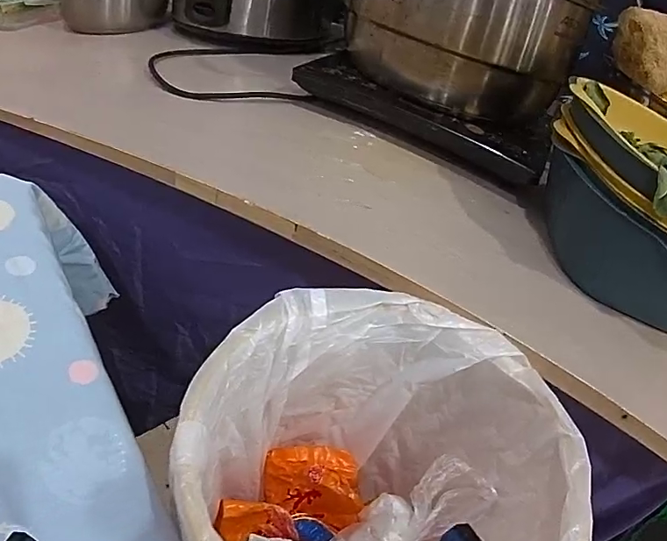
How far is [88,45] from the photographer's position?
67.3 cm

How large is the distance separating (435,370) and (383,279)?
0.074 m

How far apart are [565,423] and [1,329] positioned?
0.374 metres

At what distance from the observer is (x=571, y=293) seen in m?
0.432

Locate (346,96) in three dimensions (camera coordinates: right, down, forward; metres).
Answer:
(0.018, -0.185, 0.554)

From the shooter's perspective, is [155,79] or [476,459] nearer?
[476,459]

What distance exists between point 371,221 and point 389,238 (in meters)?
0.023

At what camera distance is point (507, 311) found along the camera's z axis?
0.385 metres

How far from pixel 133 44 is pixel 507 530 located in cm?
73.8

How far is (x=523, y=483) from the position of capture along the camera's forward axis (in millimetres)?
341

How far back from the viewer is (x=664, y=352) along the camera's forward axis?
41.3 cm

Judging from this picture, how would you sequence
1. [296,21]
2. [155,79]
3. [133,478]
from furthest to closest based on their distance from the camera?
[296,21]
[155,79]
[133,478]

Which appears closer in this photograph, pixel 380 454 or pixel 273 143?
pixel 380 454

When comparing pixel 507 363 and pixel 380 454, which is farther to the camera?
pixel 380 454

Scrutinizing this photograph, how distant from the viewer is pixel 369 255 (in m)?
0.391

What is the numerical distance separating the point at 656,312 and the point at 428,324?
0.742 ft

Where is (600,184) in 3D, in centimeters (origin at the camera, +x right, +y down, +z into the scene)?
(20.7, -7.4, 38.0)

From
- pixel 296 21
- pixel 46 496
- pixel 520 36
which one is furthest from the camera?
pixel 296 21

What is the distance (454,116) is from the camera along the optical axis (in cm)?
55.0

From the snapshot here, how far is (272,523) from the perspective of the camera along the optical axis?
14.39 inches

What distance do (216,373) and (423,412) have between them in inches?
6.97

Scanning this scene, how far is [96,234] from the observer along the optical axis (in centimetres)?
63.6

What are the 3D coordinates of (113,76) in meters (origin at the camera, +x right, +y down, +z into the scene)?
(-0.248, -0.244, 0.583)
